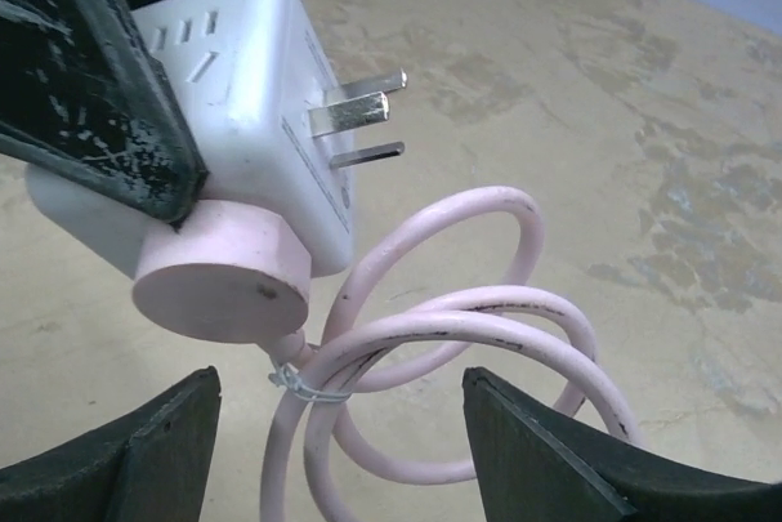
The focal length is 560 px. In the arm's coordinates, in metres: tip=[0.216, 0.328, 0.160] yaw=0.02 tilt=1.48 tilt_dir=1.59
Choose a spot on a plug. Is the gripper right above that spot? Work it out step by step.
Plug: pixel (219, 271)
Where the gripper would land: (342, 372)
Error right in the image ≈ -0.020 m
Error up in the image ≈ -0.006 m, ignoring height (the point only appears above the landing spot because of the viewpoint)
Image right, in the arm's axes = (cos(yaw), sin(yaw)) = (cos(0.02), sin(0.02)) = (1.000, 0.020)
Image up, in the arm's axes = (-sin(yaw), cos(yaw)) = (-0.020, 1.000)
Move = error right × image right + error up × image up = -0.020 × (1.000, 0.020) + (-0.006) × (-0.020, 1.000) = (-0.020, -0.006) m
Goal = tip + move = (0.216, 0.328) + (-0.020, -0.006) = (0.196, 0.322) m
Distance to move = √((-0.020)² + (-0.006)²) = 0.021 m
Lined up (within 0.02 m)? 0.021 ≥ 0.02, so no
